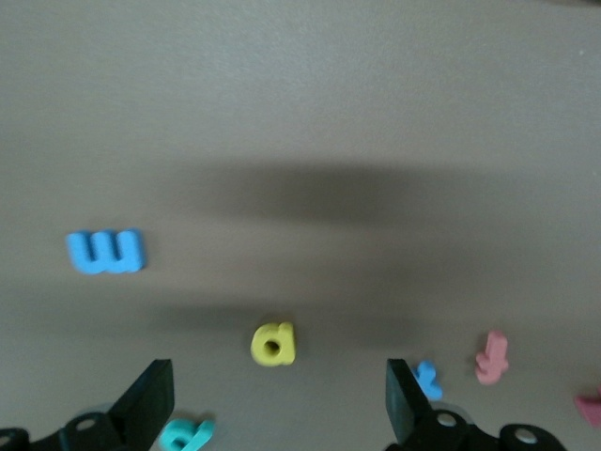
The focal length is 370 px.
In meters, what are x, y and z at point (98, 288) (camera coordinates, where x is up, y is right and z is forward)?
(-0.035, -0.122, 0.214)

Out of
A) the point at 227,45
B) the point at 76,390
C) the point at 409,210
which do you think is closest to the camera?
the point at 227,45

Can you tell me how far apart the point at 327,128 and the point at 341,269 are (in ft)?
0.26

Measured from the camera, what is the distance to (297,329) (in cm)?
22.4

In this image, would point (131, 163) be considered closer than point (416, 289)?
Yes

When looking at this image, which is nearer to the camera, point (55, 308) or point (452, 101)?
point (452, 101)

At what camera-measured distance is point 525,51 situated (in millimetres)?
178

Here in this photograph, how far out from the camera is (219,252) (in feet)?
0.68

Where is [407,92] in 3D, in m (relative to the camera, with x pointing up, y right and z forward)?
(0.069, 0.052, 0.184)

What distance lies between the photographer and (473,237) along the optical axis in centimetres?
20.7

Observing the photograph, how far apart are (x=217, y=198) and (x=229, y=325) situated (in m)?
0.08

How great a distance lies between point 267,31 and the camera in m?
0.17

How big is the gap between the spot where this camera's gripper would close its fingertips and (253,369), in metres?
0.08

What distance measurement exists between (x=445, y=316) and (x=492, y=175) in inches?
3.47

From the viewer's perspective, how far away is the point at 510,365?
234 millimetres

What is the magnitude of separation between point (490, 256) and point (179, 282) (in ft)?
0.60

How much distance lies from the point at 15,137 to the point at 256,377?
19.3cm

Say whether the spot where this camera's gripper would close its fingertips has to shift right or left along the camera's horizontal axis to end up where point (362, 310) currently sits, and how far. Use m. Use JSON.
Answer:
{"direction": "right", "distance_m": 0.046}

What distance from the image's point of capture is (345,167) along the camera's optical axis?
0.20 meters

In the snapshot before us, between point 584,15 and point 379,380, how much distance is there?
227mm

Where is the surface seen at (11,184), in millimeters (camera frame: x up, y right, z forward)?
(24, -158, 195)

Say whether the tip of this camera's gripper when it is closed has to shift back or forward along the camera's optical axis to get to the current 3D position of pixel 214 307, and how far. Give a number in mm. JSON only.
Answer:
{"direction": "forward", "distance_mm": 55}

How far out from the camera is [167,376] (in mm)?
144

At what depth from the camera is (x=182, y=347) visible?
22.7 centimetres

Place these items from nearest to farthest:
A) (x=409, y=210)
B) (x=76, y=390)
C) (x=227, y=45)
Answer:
(x=227, y=45)
(x=409, y=210)
(x=76, y=390)

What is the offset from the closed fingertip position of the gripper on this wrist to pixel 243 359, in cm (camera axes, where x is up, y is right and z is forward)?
(-2.0, -2.8, 6.6)
